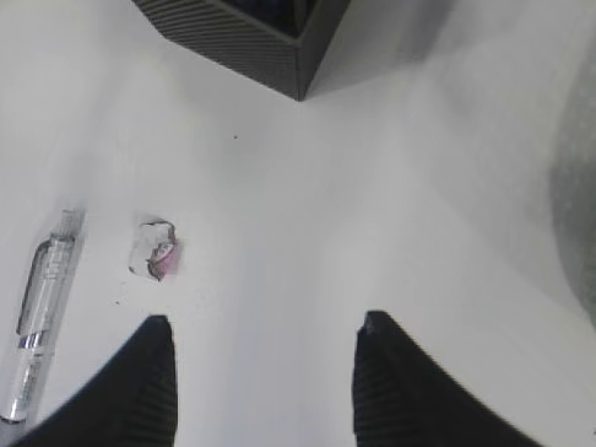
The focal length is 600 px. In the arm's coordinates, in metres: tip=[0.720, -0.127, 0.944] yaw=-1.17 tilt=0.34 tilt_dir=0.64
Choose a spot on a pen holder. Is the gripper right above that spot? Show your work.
Pen holder: pixel (277, 60)
Where the gripper would land: (282, 229)
Gap right in the image ≈ -0.001 m
Gap up in the image ≈ 0.065 m
Image right, in the arm's axes = (cos(yaw), sin(yaw)) = (cos(-1.17), sin(-1.17)) = (0.390, -0.921)
Image up, in the arm's axes = (-sin(yaw), cos(yaw)) = (0.921, 0.390)
Move = gap right × image right + gap up × image up = -0.001 × (0.390, -0.921) + 0.065 × (0.921, 0.390) = (0.059, 0.026) m
New position = tip + move = (0.720, -0.127) + (0.059, 0.026) = (0.779, -0.101) m
Length of the move = √(0.059² + 0.026²) = 0.064 m
Lined up (within 0.02 m)? 0.064 ≥ 0.02, so no
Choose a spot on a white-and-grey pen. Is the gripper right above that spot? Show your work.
White-and-grey pen: pixel (53, 258)
Where the gripper would land: (282, 229)
Gap right in the image ≈ -0.101 m
Gap up in the image ≈ -0.013 m
Image right, in the arm's axes = (cos(yaw), sin(yaw)) = (cos(-1.17), sin(-1.17)) = (0.390, -0.921)
Image up, in the arm's axes = (-sin(yaw), cos(yaw)) = (0.921, 0.390)
Move = gap right × image right + gap up × image up = -0.101 × (0.390, -0.921) + (-0.013) × (0.921, 0.390) = (-0.051, 0.088) m
New position = tip + move = (0.720, -0.127) + (-0.051, 0.088) = (0.669, -0.039) m
Length of the move = √((-0.051)² + 0.088²) = 0.102 m
Lined up (within 0.02 m)? 0.102 ≥ 0.02, so no
